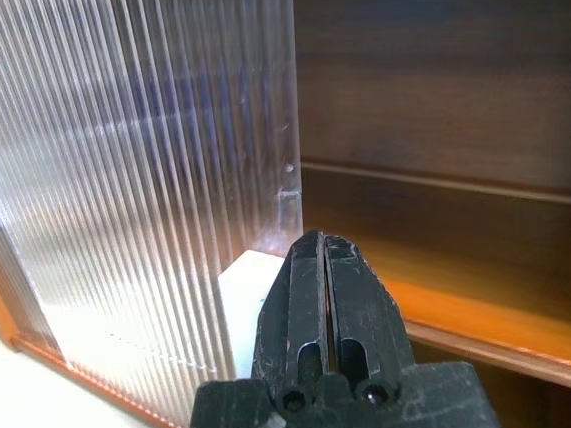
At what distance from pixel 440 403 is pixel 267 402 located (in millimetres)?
26

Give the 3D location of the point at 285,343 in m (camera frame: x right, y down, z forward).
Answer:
(0.000, 0.023, 0.071)

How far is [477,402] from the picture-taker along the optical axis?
5.8cm

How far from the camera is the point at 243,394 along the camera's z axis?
62mm

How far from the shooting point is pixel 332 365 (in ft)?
0.239

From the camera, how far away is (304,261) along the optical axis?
0.090 m

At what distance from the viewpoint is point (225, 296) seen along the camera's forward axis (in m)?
0.174

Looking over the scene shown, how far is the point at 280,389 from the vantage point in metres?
0.064

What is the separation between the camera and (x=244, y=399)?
0.061m

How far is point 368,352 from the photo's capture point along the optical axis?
67 mm

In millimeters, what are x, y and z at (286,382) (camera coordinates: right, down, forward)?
(0, 28, 66)

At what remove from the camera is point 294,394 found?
6.1 centimetres

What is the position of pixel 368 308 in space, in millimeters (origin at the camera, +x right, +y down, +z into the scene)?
(16, 18, 76)
